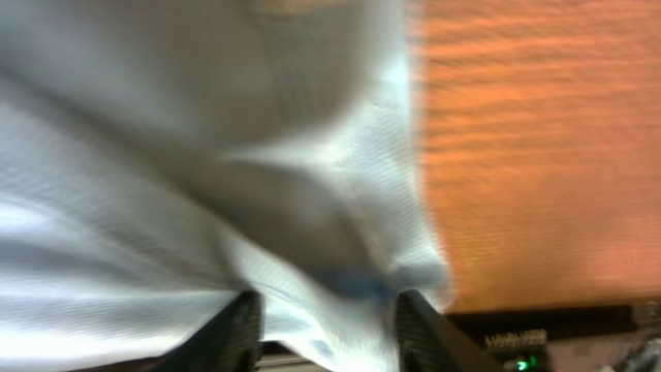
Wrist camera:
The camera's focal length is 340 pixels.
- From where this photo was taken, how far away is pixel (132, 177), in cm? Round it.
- I'd estimate 13 cm.
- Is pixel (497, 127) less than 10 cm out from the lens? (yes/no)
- No
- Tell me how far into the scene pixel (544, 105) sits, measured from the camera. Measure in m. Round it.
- 0.14 m.
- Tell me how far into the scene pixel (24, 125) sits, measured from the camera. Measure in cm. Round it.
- Looks like 11 cm.
